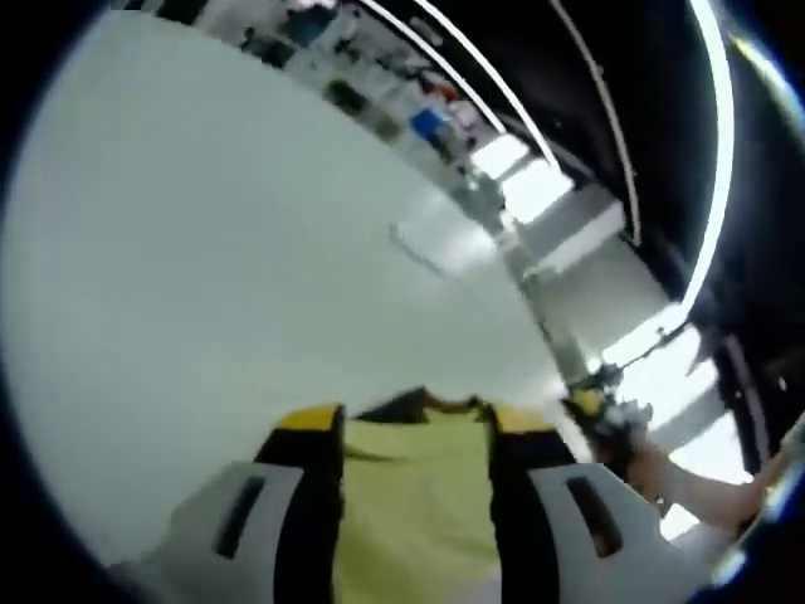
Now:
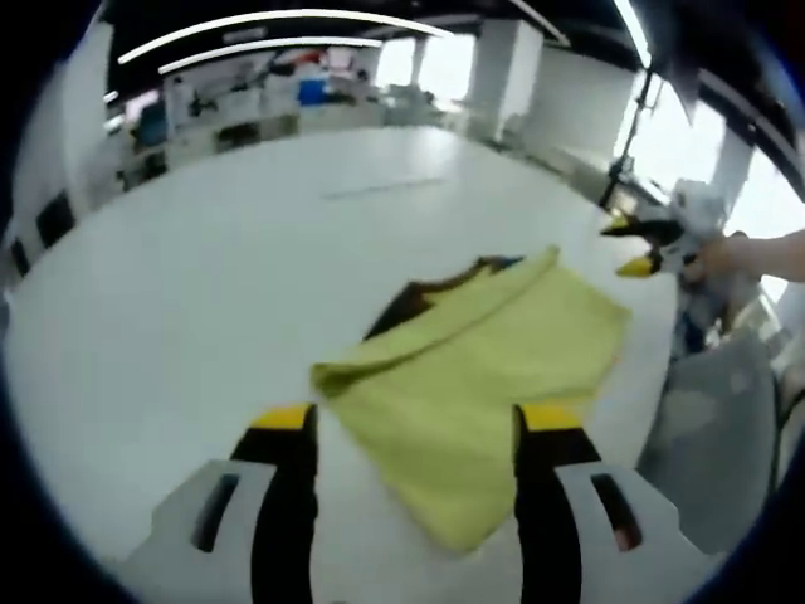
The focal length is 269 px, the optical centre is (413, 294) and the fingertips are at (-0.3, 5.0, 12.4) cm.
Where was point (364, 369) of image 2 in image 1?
[353, 451]
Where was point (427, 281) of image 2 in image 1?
[432, 394]
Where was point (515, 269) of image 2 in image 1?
[490, 427]
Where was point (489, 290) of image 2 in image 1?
[466, 432]
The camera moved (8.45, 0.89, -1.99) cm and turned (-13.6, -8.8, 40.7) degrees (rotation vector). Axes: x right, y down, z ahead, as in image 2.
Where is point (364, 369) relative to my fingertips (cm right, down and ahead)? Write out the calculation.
Same point in image 1: (353, 451)
Lens distortion: large, but it has little effect on this depth
Without the rotation = (353, 451) rotated by (13.6, 8.8, -40.7) degrees = (480, 367)
Disparity in x = 480 - 364 = 116 px
Pixels from centre = 480 - 413 = 67 px
Depth = (focal length * move right - pixels from centre * move ahead) / disparity = (269 * 8.45 - 67 * (-1.99)) / 116 = (2273.05 - (-133.33)) / 116 = 2406.38 / 116 = 20.7 cm
Right of the camera ≈ -3.9 cm
Down from the camera ≈ 6.0 cm
From the fingertips = (right, down, depth) - fingertips = (-3.9, 6.0, 20.7) - (-0.3, 5.0, 12.4) = (-3.6, 1.0, 8.3) cm
Between the fingers? no
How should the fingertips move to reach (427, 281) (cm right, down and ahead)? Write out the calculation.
Same point in image 1: (432, 394)
Lens distortion: small
Without the rotation = (432, 394) rotated by (13.6, 8.8, -40.7) degrees = (508, 284)
Disparity in x = 508 - 427 = 81 px
Pixels from centre = 508 - 413 = 95 px
Depth = (focal length * move right - pixels from centre * move ahead) / disparity = (269 * 8.45 - 95 * (-1.99)) / 81 = (2273.05 - (-189.05)) / 81 = 2462.1 / 81 = 30.4 cm
Right of the camera = (x - centre x) * depth / focal length = (427 - 413) * 30.4 / 269 = 1.6 cm
Down from the camera = (y - centre y) * depth / focal length = (281 - 294) * 30.4 / 269 = -1.5 cm
From the fingertips = (right, down, depth) - fingertips = (1.6, -1.5, 30.4) - (-0.3, 5.0, 12.4) = (1.9, -6.5, 18.0) cm
Between the fingers? no
